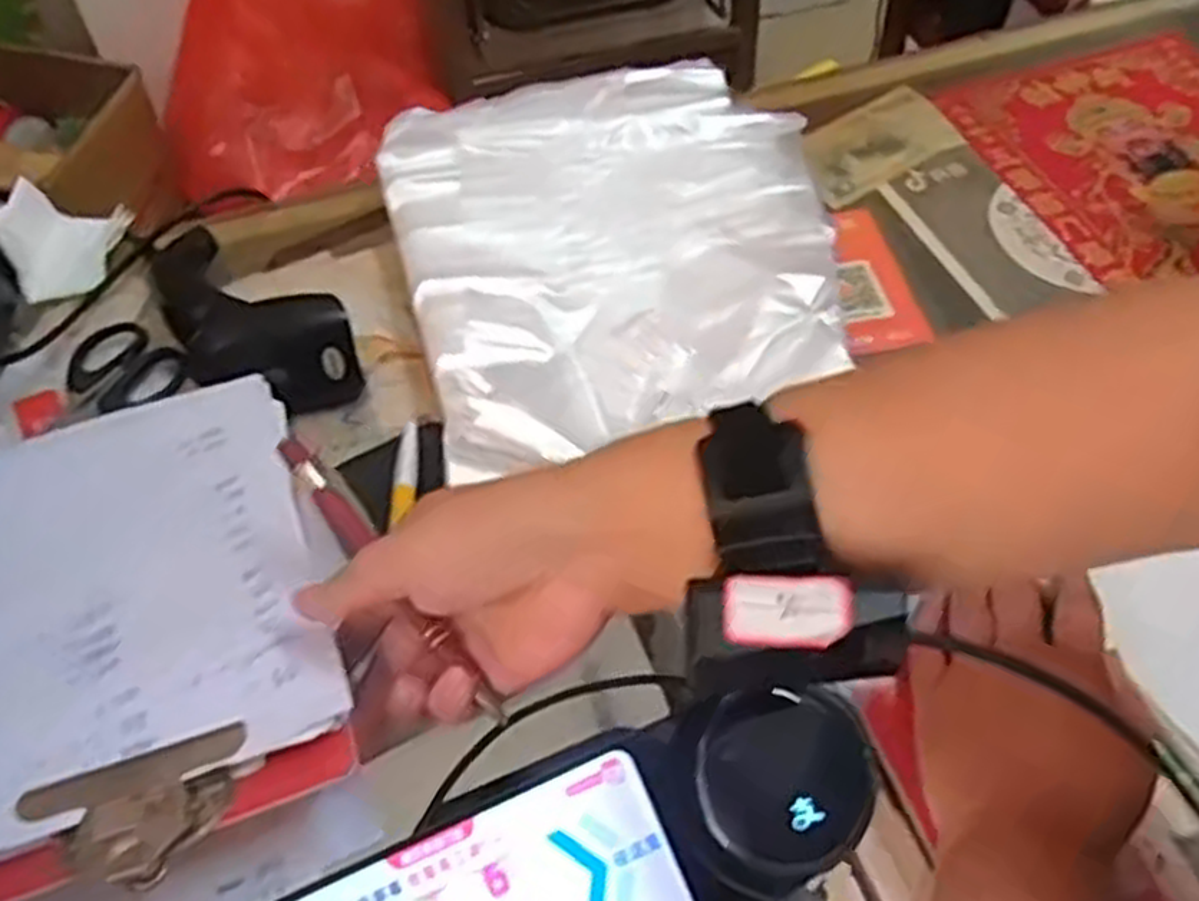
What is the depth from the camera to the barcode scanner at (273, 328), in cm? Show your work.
Opposite edges: (150, 272), (365, 385)
Physical size across the line of sight ≈ 14.1 cm
Size in pixels = √((365 − 150)² + (385 − 272)²) = 243 px
Focal length ≈ 1010 px
Depth = focal length × physical size / size in pixels = 1010 × 14.1 / 243 = 58.6 cm
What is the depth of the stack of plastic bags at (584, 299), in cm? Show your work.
Opposite edges: (413, 312), (829, 216)
Physical size across the line of sight ≈ 25.8 cm
Size in pixels = √((829 − 413)² + (312 − 216)²) = 427 px
Depth = focal length × physical size / size in pixels = 1010 × 25.8 / 427 = 61.0 cm
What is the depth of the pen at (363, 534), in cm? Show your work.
Opposite edges: (289, 437), (499, 722)
Physical size across the line of sight ≈ 14.1 cm
Size in pixels = √((499 − 289)² + (722 − 437)²) = 354 px
Depth = focal length × physical size / size in pixels = 1010 × 14.1 / 354 = 40.2 cm
